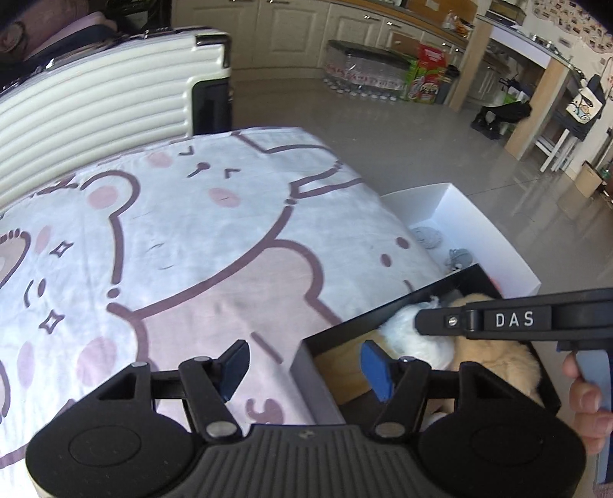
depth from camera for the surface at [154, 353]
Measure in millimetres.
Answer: Looks like 216 millimetres.
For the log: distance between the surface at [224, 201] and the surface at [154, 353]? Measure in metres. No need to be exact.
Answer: I'd say 0.20 metres.
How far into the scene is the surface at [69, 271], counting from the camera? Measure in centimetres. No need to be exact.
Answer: Its depth is about 24 centimetres.
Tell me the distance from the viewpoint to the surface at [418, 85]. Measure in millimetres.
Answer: Roughly 1214 millimetres.
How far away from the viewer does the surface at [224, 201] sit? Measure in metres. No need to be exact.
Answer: Close to 0.33 metres.
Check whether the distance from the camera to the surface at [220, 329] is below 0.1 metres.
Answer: Nope.
